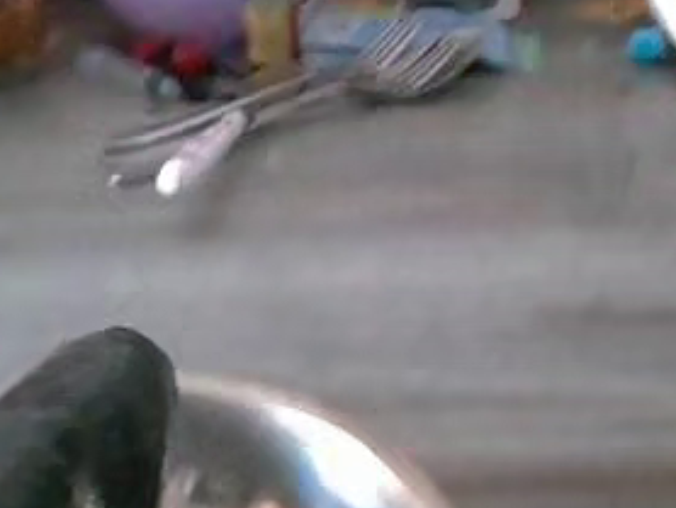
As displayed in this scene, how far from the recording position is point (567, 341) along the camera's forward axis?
264mm

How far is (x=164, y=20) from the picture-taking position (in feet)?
1.613

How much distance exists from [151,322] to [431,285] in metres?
0.083

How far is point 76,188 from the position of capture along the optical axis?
14.69 inches

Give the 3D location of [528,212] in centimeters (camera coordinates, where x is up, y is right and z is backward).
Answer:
(1.4, 6.5, -33.7)

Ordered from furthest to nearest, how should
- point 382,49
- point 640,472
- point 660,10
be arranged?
point 382,49
point 660,10
point 640,472

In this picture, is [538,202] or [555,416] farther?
[538,202]

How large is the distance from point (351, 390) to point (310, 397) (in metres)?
0.011

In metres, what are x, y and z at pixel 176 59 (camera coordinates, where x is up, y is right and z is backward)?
(0.092, -0.077, -0.480)

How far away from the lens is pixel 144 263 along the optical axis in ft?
1.040

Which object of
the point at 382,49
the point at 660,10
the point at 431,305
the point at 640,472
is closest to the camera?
the point at 640,472

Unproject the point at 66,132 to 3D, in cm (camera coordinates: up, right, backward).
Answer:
(5.1, -11.4, -42.4)

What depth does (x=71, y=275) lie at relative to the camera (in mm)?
313

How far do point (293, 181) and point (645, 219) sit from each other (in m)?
0.128

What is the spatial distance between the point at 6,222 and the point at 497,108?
0.207 metres

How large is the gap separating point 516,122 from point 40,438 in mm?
362

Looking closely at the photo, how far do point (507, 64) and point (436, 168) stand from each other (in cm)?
12.0

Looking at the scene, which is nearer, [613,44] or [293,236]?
[293,236]

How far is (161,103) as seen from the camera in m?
0.453

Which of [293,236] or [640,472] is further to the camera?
[293,236]

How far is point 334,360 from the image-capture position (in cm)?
26.1

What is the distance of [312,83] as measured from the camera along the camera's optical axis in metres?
0.454

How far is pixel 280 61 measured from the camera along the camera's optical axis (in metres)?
0.474
